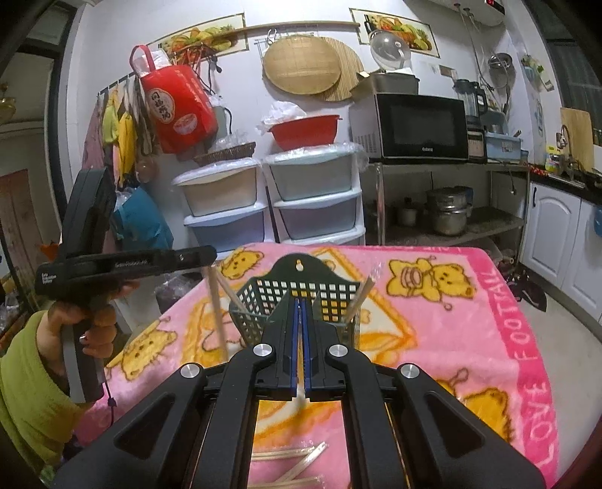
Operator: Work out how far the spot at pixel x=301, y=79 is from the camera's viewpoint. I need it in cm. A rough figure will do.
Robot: Roughly 90cm.
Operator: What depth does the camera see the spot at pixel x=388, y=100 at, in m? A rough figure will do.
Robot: Roughly 0.68m.
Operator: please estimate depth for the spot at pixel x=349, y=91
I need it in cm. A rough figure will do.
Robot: Roughly 93cm.
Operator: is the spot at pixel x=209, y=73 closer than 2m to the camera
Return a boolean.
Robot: True
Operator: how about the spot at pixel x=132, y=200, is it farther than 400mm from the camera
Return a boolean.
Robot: True
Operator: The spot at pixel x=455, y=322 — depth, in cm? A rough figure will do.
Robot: Roughly 33cm.
